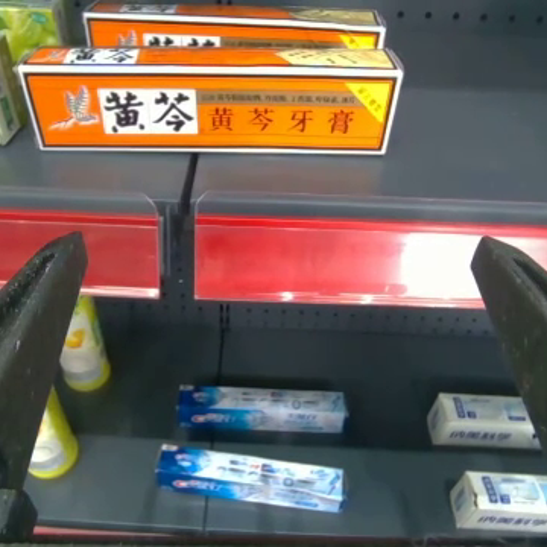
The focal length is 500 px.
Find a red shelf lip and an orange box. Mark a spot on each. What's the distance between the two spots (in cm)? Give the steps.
Red shelf lip: at (298, 260), depth ≈ 24.2 cm
Orange box: at (218, 99), depth ≈ 25.3 cm
Difference across the image ≈ 9.2 cm
Depth difference = 25.3 − 24.2 = 1.1 cm
Distance = √(difference across the image² + depth difference²) = √(9.2² + 1.1²) = 9.3 cm
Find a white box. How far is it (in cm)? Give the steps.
Pixel: (474, 420)
Edge pixels: (483, 445), (485, 395)
Span in the image = √((485 − 483)² + (445 − 395)²) = 50 px
Actual span ≈ 6.1 cm
Depth = focal length × actual span / span in the image = 500 × 6.1 / 50 = 61.0 cm
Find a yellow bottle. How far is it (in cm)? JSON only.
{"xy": [55, 445], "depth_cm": 53.6}
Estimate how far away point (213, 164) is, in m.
0.262
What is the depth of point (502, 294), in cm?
11.4
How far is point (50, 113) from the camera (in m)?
0.257
